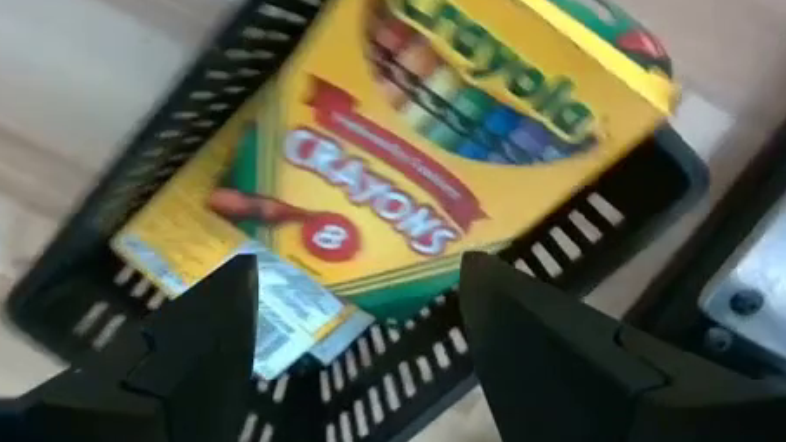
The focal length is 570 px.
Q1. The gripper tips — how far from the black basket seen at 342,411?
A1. It's 9.3 cm.

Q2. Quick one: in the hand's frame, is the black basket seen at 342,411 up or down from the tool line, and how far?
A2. You'd move 7.7 cm down.

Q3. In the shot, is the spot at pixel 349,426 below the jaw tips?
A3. Yes.

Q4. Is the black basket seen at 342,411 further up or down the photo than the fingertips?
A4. In the photo, the black basket seen at 342,411 appears further down.

